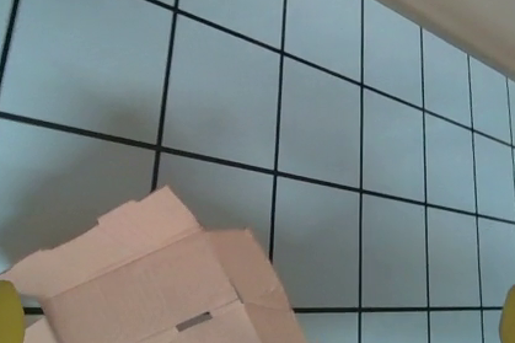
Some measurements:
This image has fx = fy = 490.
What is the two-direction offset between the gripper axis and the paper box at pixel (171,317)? The in-plane displacement from the gripper axis to the paper box at pixel (171,317) amounts to 47 mm left and 134 mm down.
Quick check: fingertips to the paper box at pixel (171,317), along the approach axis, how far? In the gripper's forward direction, the gap from the tips to the paper box at pixel (171,317) measures 119 mm.
